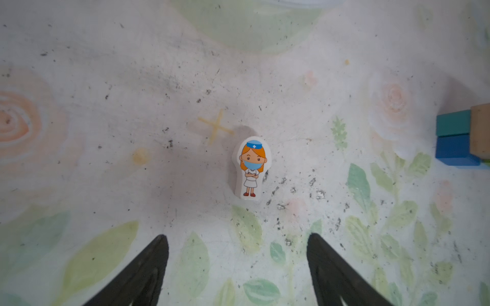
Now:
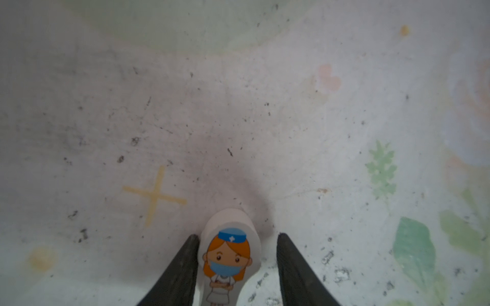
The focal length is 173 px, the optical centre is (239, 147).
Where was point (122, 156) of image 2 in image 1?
[199, 99]
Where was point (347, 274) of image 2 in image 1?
[323, 194]
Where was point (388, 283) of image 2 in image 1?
[346, 204]
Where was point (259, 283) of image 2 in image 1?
[273, 193]
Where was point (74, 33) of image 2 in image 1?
[181, 27]
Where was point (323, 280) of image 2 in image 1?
[309, 196]
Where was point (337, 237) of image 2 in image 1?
[317, 170]
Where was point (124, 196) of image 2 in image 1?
[198, 123]
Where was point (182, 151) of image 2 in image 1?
[234, 103]
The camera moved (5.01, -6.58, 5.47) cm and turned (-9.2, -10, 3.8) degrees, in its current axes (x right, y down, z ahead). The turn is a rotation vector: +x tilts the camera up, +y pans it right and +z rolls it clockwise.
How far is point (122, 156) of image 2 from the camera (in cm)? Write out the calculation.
Same point in image 1: (199, 99)
Lens distortion: small
Corrected for the turn = (199, 99) rotated by (9.2, 10, -3.8) degrees = (224, 71)
Parallax in x = 224 − 122 = 102 px
Pixels from centre = 224 − 239 = -15 px
Depth = (focal length × move right − pixels from centre × move ahead) ÷ parallax = (173 × 5.01 − (-15) × 5.47) ÷ 102 = (866.73 − (-82.05)) ÷ 102 = 948.78 ÷ 102 = 9.3 cm
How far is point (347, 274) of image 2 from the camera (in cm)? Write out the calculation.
Same point in image 1: (323, 194)
Lens distortion: small, but non-square pixels can throw off triangulation
Depth ≈ 11.2 cm
